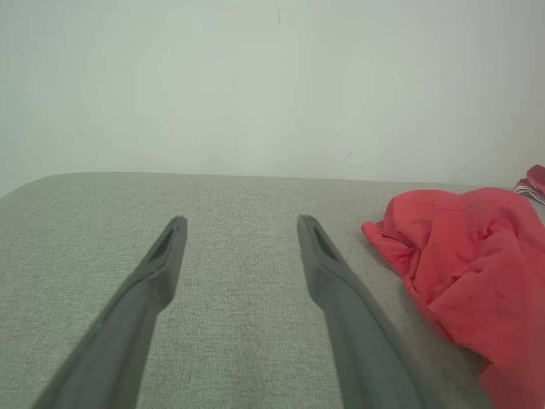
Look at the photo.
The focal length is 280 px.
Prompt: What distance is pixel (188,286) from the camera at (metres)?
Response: I'd say 0.23 m.

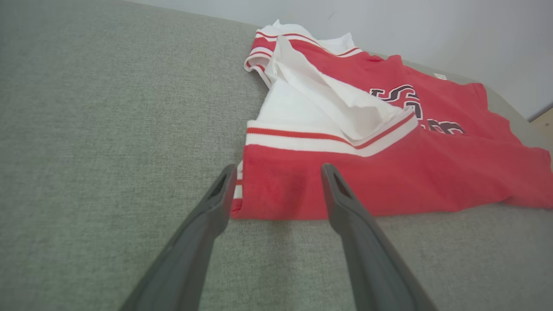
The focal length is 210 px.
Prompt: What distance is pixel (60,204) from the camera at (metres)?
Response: I'd say 0.11 m.

